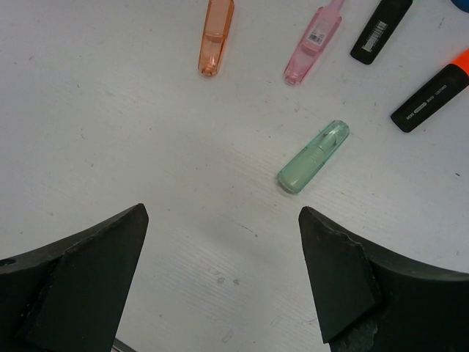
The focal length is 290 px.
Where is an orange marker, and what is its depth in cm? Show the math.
Location: (450, 81)
Edge pixels: (428, 82), (446, 103)
Span in the image = sqrt((446 - 428)^2 + (103 - 82)^2) = 28 px
True span ≈ 2.5 cm
Distance from the camera = focal length * true span / span in the image = 290 * 2.5 / 28 = 25.9 cm
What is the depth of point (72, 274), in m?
0.08
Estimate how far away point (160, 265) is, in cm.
28.4
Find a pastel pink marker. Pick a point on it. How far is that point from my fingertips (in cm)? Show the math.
Where the fingertips would meet: at (222, 212), depth ≈ 14.9 cm
Pastel pink marker: at (325, 23), depth ≈ 28.4 cm
Forward = object depth - fingertip depth = 28.4 - 14.9 = 13.5 cm
Right of the fingertips ≈ 9.6 cm
Down from the fingertips ≈ -17.3 cm
Total distance = sqrt(forward^2 + right^2 + down^2) = sqrt(13.5^2 + 9.6^2 + (-17.3)^2) = 24.0 cm
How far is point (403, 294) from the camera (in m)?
0.06
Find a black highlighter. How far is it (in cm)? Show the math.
Location: (390, 12)
Edge pixels: (369, 20), (391, 34)
Span in the image = sqrt((391 - 369)^2 + (34 - 20)^2) = 26 px
True span ≈ 2.5 cm
Distance from the camera = focal length * true span / span in the image = 290 * 2.5 / 26 = 27.9 cm
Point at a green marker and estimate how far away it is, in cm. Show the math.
Location: (305, 165)
Edge pixels: (283, 188), (347, 124)
Span in the image = sqrt((347 - 283)^2 + (188 - 124)^2) = 91 px
True span ≈ 8.7 cm
Distance from the camera = focal length * true span / span in the image = 290 * 8.7 / 91 = 27.7 cm
